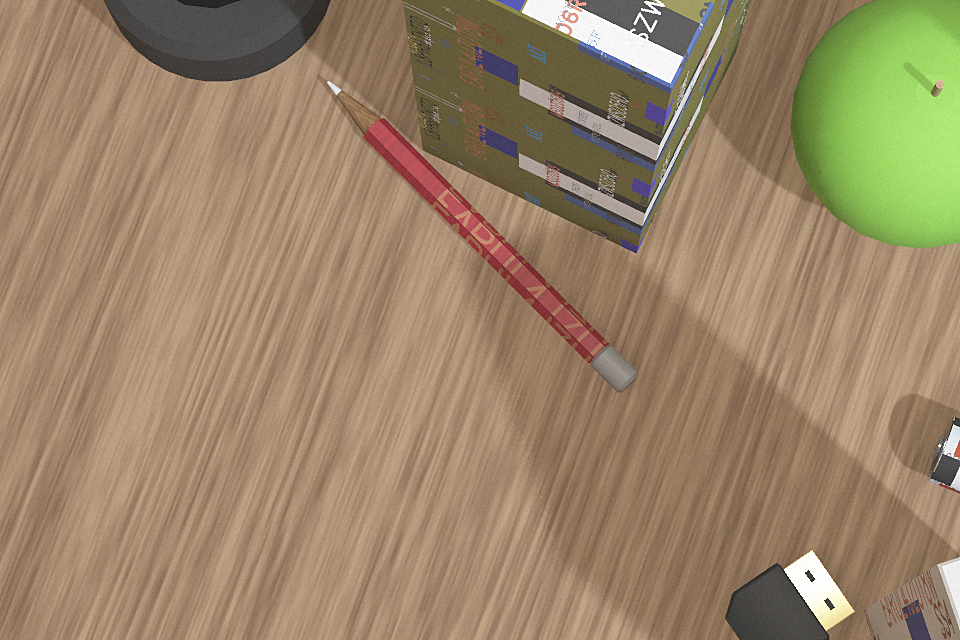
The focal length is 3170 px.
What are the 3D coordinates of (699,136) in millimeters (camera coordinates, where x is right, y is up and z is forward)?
(68, 57, 978)

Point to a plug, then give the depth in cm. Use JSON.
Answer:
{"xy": [788, 603], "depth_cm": 94.4}

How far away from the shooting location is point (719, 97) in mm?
979

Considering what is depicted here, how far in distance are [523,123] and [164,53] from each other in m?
0.138

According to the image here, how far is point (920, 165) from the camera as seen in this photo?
909 mm

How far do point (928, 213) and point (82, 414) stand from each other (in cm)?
26.2

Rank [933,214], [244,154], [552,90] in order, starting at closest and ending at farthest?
[552,90] < [933,214] < [244,154]

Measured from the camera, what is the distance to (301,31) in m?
0.964

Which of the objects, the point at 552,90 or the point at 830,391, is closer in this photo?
the point at 552,90

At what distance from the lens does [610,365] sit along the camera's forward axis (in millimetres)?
958

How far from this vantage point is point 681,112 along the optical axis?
84.4cm

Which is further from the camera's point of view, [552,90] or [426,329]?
[426,329]

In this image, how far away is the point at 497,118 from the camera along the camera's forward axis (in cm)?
88.0

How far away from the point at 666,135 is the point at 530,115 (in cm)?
4.7

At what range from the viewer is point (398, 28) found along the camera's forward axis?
38.74 inches

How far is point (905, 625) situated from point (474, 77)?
0.193m

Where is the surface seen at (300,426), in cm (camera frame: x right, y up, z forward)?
(-5.5, -3.2, 96.5)

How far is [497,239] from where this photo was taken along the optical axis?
3.165 ft
